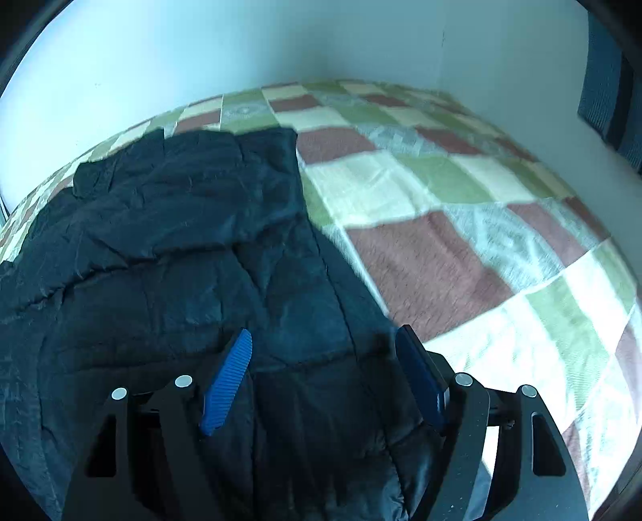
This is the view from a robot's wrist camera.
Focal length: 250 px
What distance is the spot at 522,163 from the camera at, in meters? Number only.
0.298
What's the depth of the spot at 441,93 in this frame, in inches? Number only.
23.2
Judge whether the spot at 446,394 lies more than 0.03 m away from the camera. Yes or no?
Yes
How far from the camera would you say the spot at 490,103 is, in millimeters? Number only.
445
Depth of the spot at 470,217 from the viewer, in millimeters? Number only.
194
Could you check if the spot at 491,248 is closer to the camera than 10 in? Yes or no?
Yes
